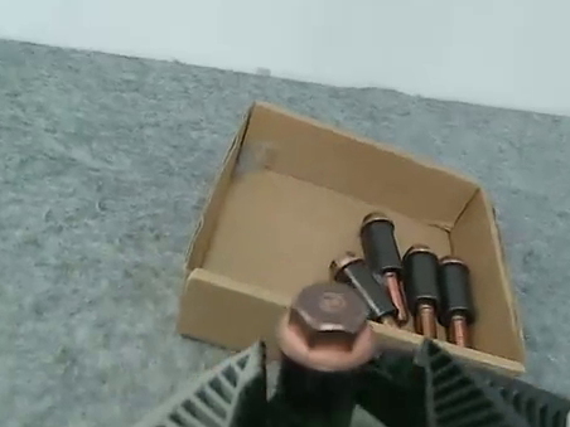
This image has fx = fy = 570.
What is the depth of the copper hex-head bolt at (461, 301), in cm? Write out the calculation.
Real size ≈ 1.8 cm
Edge pixels: (442, 301), (473, 301)
Size in pixels = 473 - 442 = 31 px
Distance from the camera = focal length × real size / size in pixels = 570 × 1.8 / 31 = 33.1 cm
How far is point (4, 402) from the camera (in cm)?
21.2
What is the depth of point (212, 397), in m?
0.106
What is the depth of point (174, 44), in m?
0.446
